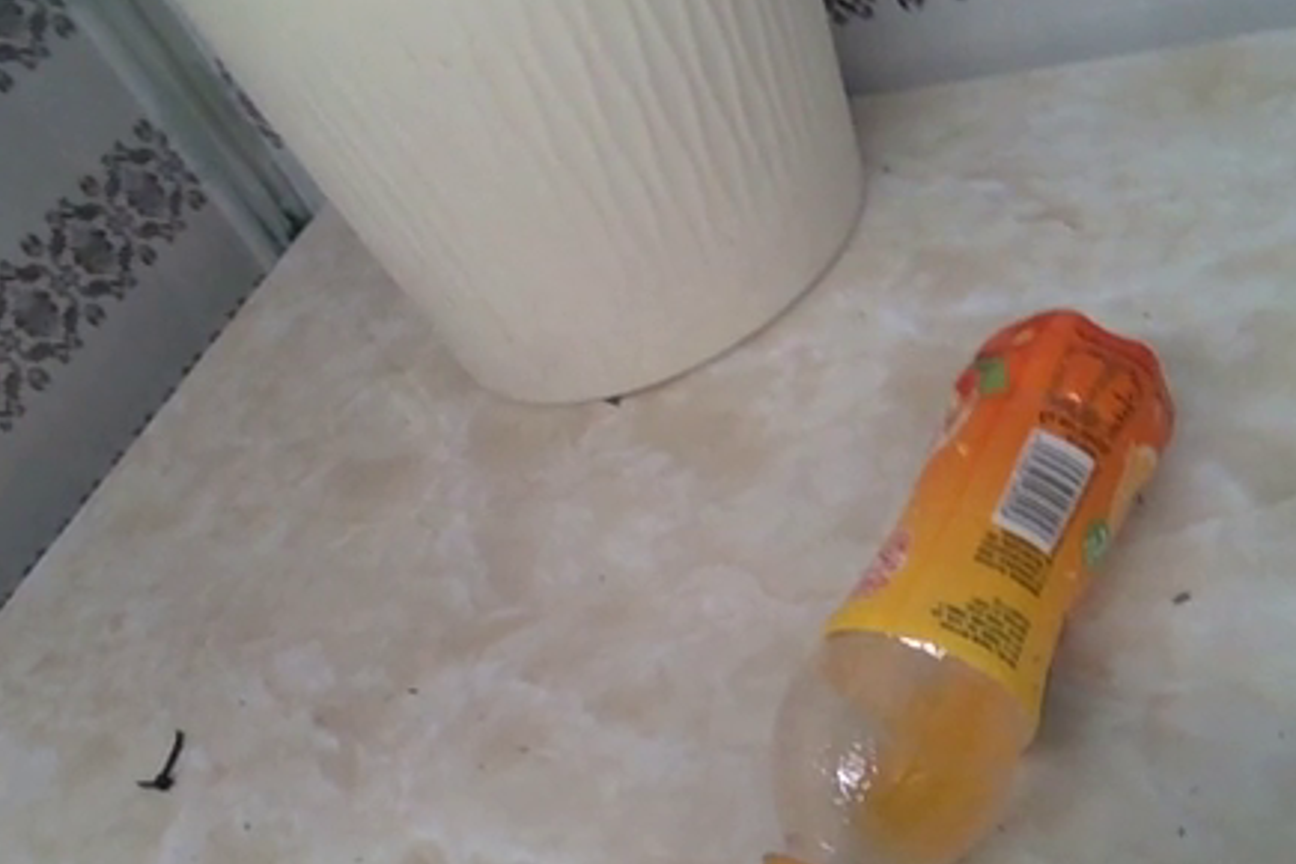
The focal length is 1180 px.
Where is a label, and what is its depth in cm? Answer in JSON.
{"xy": [1059, 421], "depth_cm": 32.8}
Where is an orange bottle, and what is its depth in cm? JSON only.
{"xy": [907, 719], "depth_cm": 29.5}
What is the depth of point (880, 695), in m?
0.299
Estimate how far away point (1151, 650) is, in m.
0.337
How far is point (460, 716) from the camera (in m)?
0.440
